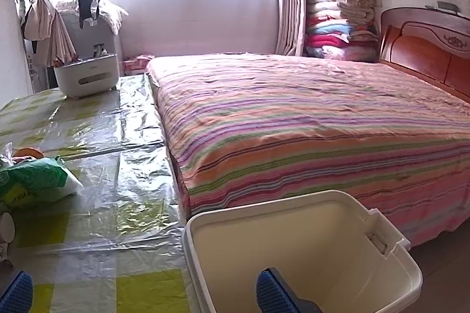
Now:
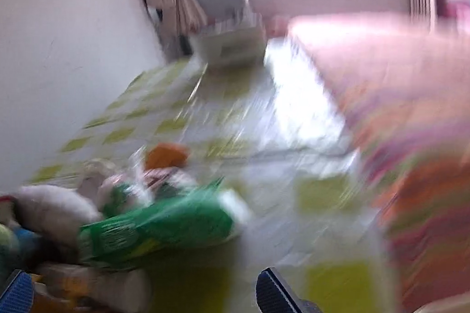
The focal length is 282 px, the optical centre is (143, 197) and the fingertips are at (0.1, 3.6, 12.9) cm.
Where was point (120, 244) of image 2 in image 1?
[0, 181]
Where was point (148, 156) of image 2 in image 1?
[15, 151]
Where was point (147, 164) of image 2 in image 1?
[15, 154]
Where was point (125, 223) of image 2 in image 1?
[3, 170]
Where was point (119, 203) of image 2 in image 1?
out of view
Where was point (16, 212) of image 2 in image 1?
out of view
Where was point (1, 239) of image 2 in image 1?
out of view
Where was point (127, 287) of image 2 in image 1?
[2, 221]
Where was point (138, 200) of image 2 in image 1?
[10, 164]
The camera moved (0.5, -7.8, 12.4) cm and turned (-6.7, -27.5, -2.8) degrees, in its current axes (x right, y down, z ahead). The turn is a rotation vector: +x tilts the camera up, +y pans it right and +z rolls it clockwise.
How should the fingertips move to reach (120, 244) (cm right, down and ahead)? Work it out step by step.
Match in image 1: (0, 181)
Lens distortion: large, but it mostly cancels out here
Corrected for the turn = (0, 181) rotated by (6.7, 27.5, 2.8) degrees = (147, 147)
Disparity in y = 147 - 244 = -97 px
Pixels from centre = 147 - 197 = -50 px
Depth = (focal length · move down - pixels from centre · move ahead) / disparity = (282 · (-7.8) - (-50) · 12.4) / (-97) = (-2199.6 - (-620)) / (-97) = -1579.6 / (-97) = 16.3 cm
Right of the camera = (x - centre x) · depth / focal length = (120 - 143) · 16.3 / 282 = -1.3 cm
Down from the camera = (y - centre y) · depth / focal length = (244 - 197) · 16.3 / 282 = 2.7 cm
From the fingertips = (right, down, depth) - fingertips = (-1.3, 2.7, 16.3) - (0.1, 3.6, 12.9) = (-1.4, -0.9, 3.4) cm
Would the fingertips close on that exact spot? no
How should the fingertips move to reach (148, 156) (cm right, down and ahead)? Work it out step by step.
Match in image 1: (15, 151)
Lens distortion: too large to triangulate
Depth by eye ≈ 34.8 cm
Right of the camera = (x - centre x) · depth / focal length = (148 - 143) · 34.8 / 282 = 0.6 cm
Down from the camera = (y - centre y) · depth / focal length = (156 - 197) · 34.8 / 282 = -5.1 cm
From the fingertips = (right, down, depth) - fingertips = (0.6, -5.1, 34.8) - (0.1, 3.6, 12.9) = (0.5, -8.7, 21.9) cm
Would the fingertips close on that exact spot? no
